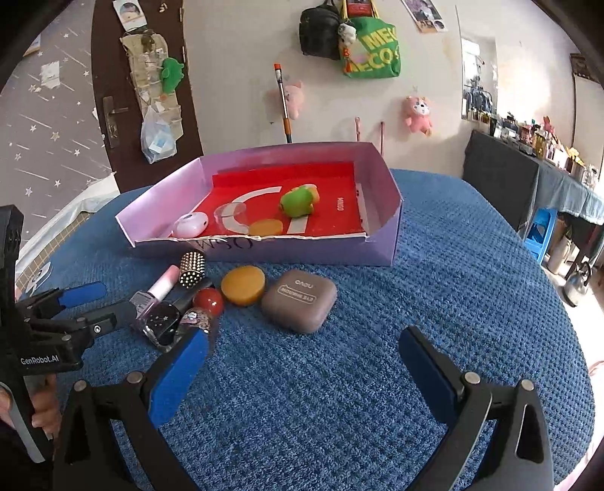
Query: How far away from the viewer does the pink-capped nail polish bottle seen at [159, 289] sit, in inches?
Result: 7.4 inches.
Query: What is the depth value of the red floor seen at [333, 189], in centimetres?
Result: 33.2 centimetres.
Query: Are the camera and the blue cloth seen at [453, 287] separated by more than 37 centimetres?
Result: No.
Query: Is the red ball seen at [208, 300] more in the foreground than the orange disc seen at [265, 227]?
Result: Yes.
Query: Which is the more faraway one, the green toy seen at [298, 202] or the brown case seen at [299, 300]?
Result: The green toy.
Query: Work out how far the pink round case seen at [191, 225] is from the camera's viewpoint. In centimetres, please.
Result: 25.5 centimetres.
